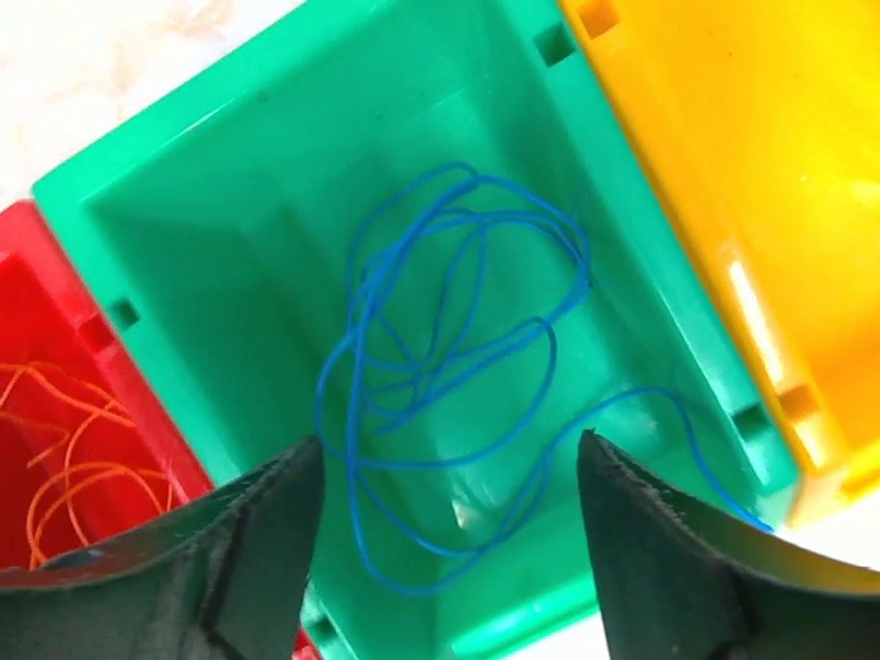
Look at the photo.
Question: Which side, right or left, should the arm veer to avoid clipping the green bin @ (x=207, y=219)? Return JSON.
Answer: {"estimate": "right"}

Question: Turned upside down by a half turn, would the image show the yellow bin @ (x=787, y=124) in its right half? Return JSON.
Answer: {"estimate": "no"}

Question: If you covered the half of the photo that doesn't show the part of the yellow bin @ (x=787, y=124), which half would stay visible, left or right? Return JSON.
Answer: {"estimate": "right"}

